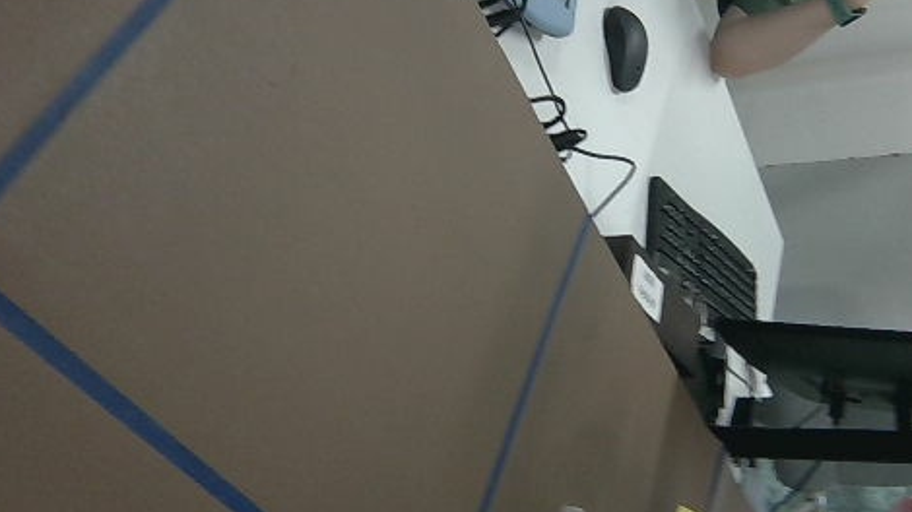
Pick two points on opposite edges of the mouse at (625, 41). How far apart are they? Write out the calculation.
Actual size: about 9.5 cm
Edges: (625, 8), (625, 92)
Size in pixels = 92 - 8 = 84 px
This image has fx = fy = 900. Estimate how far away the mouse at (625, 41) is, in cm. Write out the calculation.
Depth = focal length * actual size / size in pixels = 900 * 9.5 / 84 = 101.8 cm
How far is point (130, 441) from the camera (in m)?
0.392
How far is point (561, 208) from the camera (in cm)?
71.8
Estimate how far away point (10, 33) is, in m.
0.376
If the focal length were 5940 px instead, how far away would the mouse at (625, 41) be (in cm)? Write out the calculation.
Depth = focal length * actual size / size in pixels = 5940 * 9.5 / 84 = 671.8 cm
